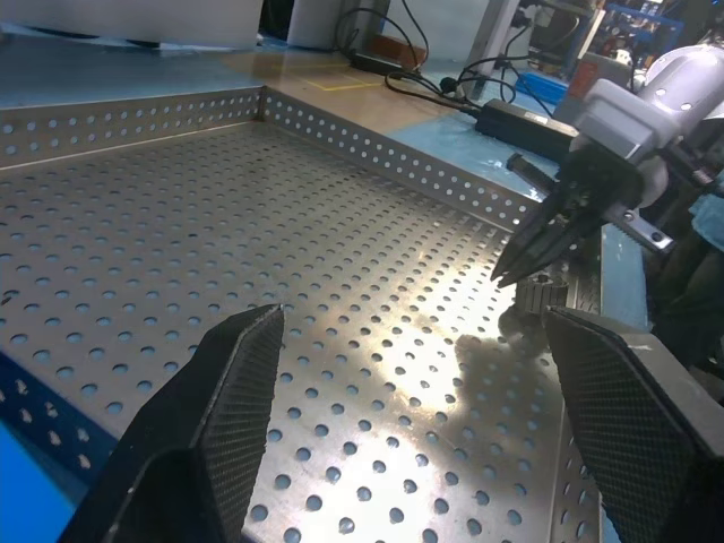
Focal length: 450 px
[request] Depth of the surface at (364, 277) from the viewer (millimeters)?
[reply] 313 millimeters
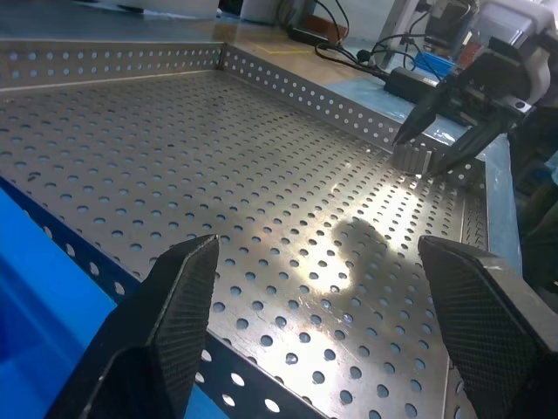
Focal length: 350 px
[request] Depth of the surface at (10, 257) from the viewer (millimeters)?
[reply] 102 millimeters
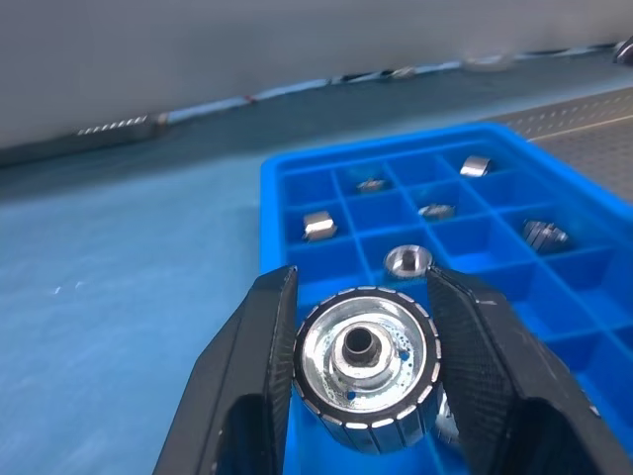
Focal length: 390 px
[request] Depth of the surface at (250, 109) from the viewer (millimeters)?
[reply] 690 millimeters
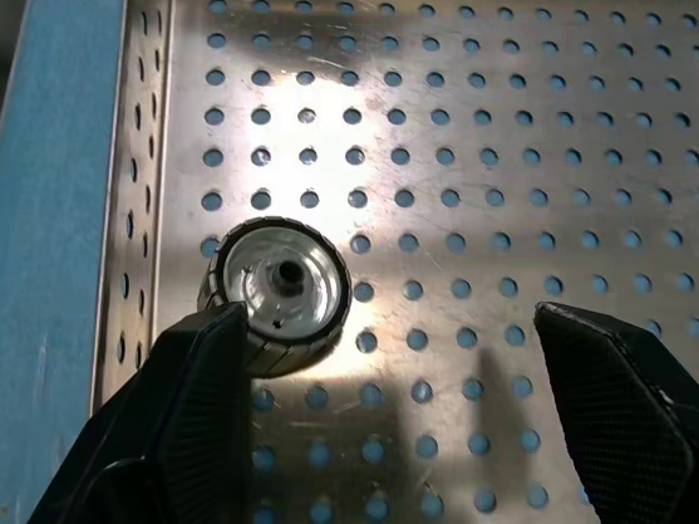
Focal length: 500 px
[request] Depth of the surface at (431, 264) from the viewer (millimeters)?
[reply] 151 millimeters
